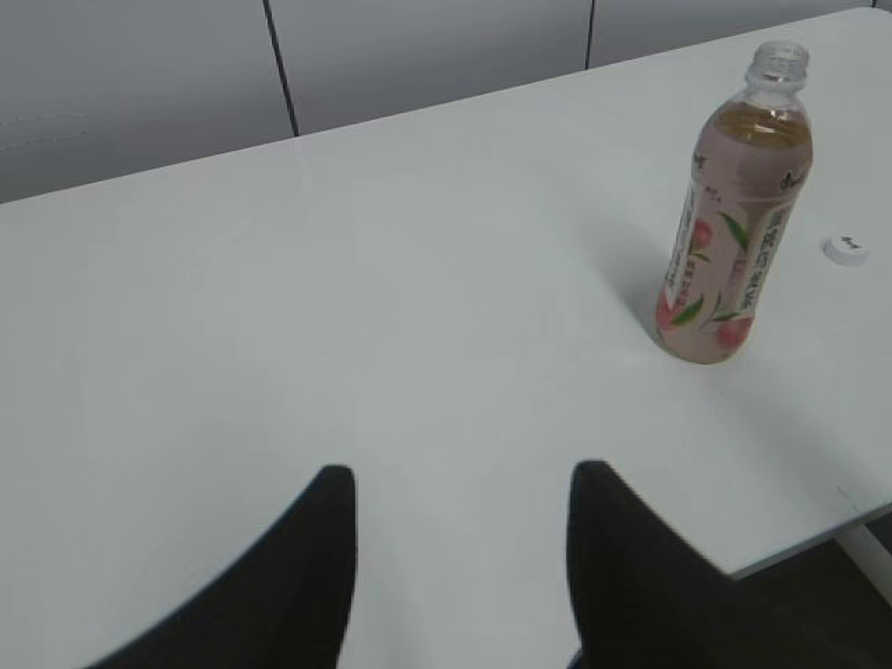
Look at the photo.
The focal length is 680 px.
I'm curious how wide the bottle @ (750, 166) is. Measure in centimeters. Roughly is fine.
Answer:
6 cm
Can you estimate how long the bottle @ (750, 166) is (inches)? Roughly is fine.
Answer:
8 in
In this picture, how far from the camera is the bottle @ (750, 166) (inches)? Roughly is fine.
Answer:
15 in
